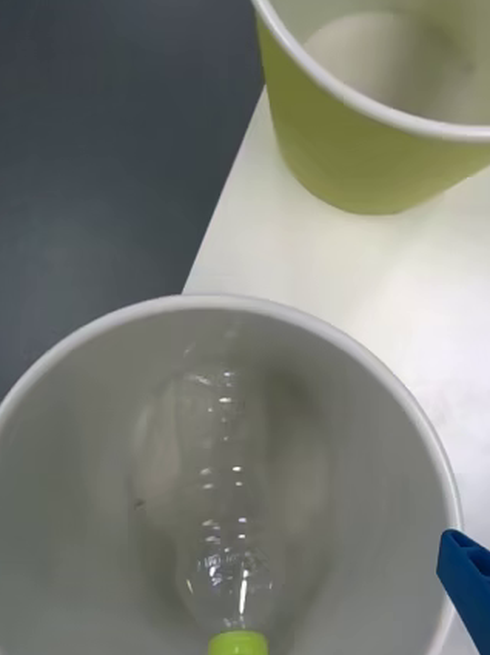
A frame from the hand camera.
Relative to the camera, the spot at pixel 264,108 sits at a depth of 48.5 cm.
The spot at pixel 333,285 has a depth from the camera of 47.7 cm.
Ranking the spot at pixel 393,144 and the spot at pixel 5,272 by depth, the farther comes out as the spot at pixel 5,272.
